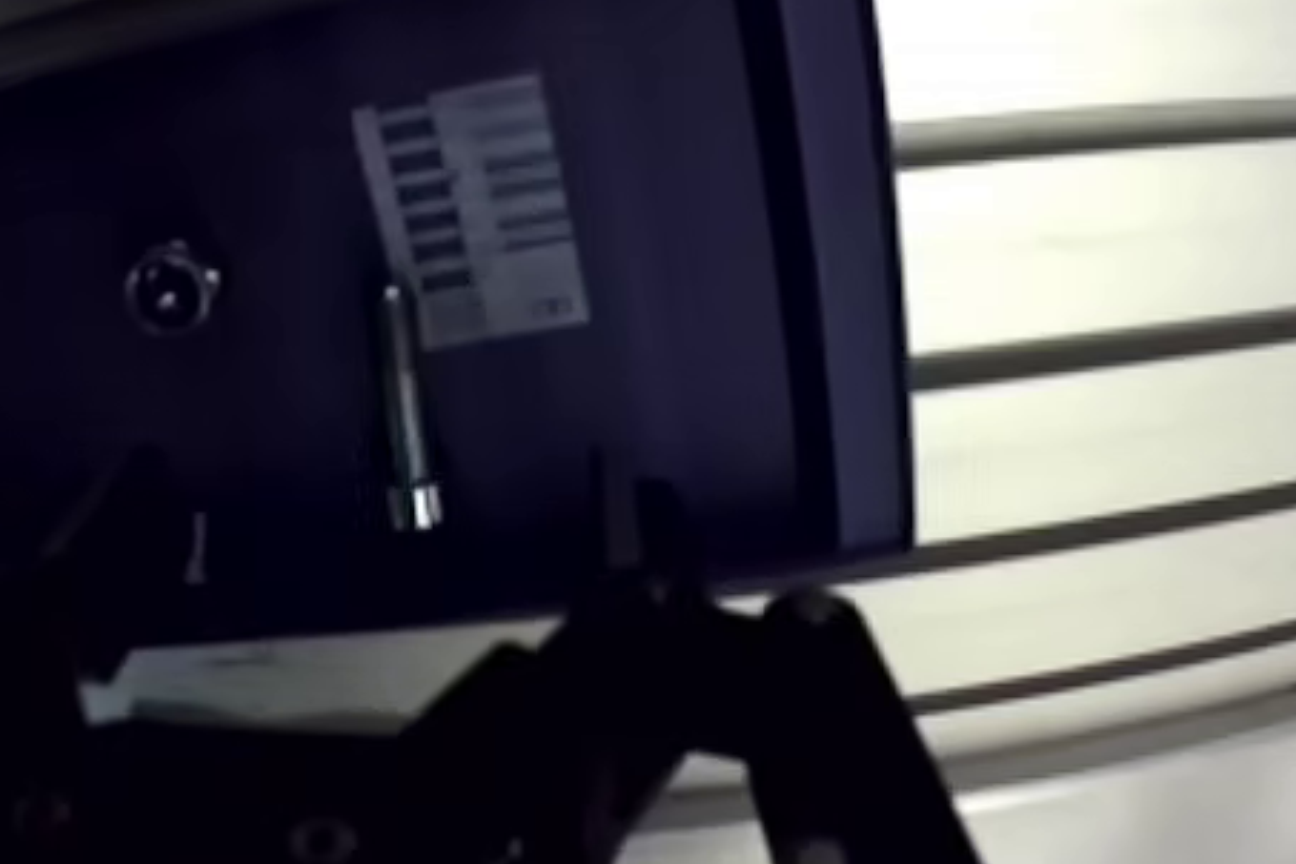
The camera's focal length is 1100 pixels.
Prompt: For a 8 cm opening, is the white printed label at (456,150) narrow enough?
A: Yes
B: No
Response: A

